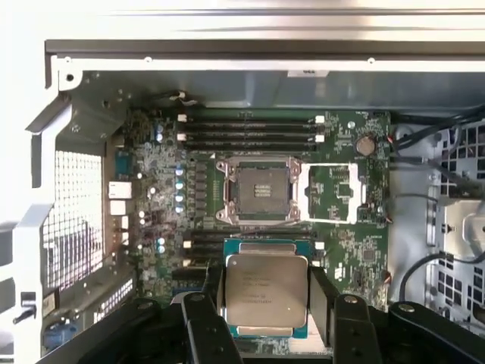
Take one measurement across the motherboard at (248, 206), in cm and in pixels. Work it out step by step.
Physical size ~ 28.2 cm
Edges: (136, 204), (385, 210)
Size in the image = sqrt((385 - 136)**2 + (210 - 204)**2) = 249 px
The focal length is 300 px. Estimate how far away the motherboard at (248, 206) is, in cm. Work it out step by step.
Depth = focal length * physical size / size in the image = 300 * 28.2 / 249 = 34.0 cm
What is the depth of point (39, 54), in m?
0.185
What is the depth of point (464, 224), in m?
0.256
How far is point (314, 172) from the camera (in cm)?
33.7
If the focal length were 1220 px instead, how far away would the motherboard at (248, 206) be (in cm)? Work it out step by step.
Depth = focal length * physical size / size in the image = 1220 * 28.2 / 249 = 138.2 cm
